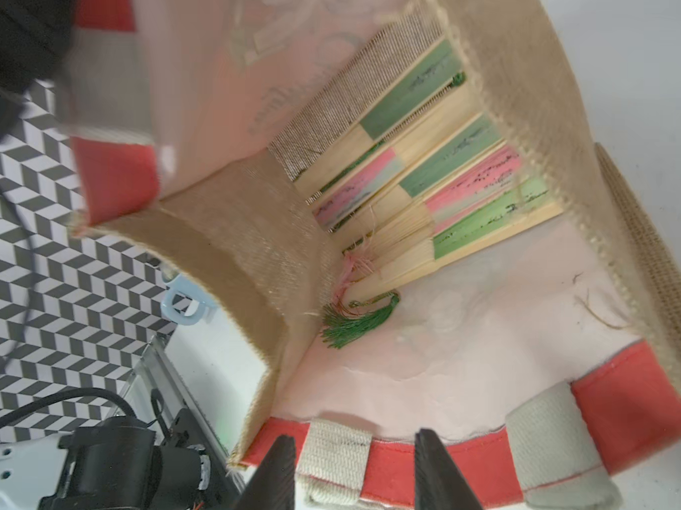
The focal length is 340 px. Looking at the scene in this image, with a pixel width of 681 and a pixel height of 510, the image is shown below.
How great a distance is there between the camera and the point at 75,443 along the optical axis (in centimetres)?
27.4

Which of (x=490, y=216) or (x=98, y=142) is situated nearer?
(x=98, y=142)

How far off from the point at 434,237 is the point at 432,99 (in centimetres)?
11.1

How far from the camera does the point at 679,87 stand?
296 mm

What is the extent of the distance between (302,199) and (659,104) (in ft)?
1.00

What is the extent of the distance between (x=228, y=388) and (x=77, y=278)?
303 mm

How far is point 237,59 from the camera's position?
16.3cm

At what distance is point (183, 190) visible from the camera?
0.16 metres

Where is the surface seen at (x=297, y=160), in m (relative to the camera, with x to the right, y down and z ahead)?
(-0.035, -0.070, 0.266)

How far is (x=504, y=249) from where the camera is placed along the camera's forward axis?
0.30m

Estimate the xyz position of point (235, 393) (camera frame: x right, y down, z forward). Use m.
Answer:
(-0.127, 0.155, 0.393)

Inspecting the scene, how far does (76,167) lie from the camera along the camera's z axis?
117mm

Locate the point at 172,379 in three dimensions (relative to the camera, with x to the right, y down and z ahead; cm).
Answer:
(-24.8, 17.1, 47.4)

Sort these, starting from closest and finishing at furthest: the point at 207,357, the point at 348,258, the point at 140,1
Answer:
the point at 140,1 → the point at 348,258 → the point at 207,357

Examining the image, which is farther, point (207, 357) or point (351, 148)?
point (207, 357)

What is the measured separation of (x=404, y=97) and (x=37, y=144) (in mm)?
455

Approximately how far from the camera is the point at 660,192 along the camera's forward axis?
0.884 feet

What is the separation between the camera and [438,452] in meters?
0.08

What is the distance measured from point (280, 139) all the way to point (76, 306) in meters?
0.47

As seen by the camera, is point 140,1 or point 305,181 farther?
point 305,181

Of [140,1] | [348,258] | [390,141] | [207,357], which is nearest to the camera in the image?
[140,1]

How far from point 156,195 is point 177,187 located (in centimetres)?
1.4

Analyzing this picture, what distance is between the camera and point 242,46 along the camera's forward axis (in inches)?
6.31
